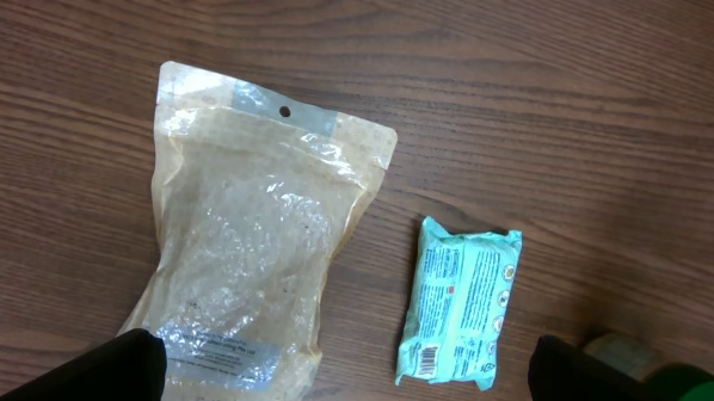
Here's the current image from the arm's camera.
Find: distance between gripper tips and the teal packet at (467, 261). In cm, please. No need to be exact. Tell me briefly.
About 20 centimetres from the teal packet.
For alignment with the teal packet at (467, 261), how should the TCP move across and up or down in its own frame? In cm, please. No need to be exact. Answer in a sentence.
Move 9 centimetres right and 8 centimetres down.
